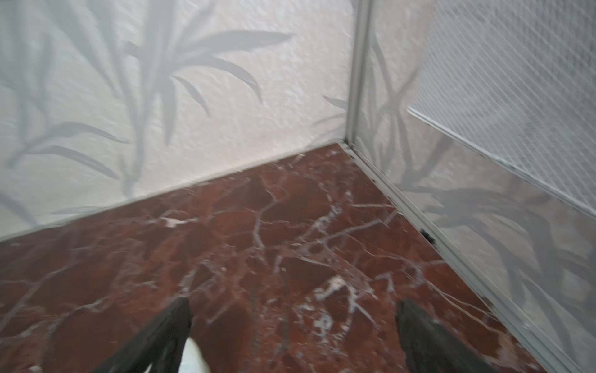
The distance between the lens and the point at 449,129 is 23.5 cm.
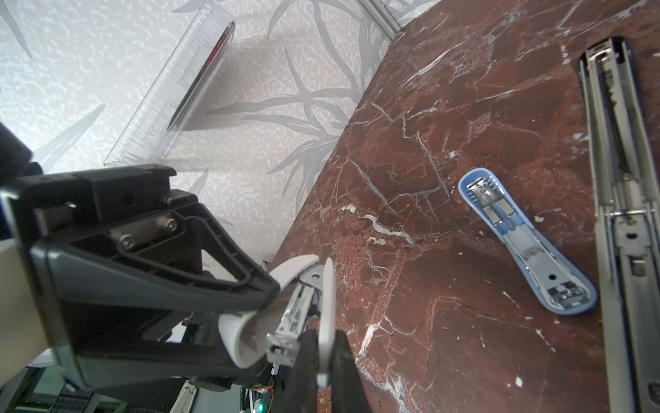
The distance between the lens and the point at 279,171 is 65.2 cm.
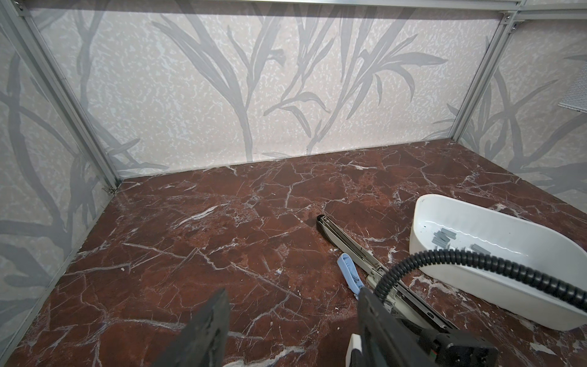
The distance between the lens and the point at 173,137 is 58.7 cm.
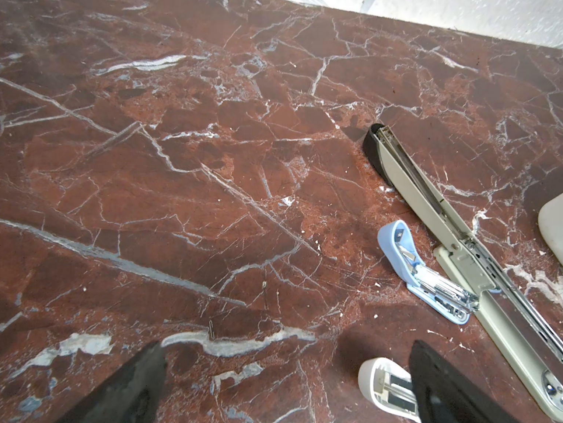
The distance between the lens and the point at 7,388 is 15.5 cm.
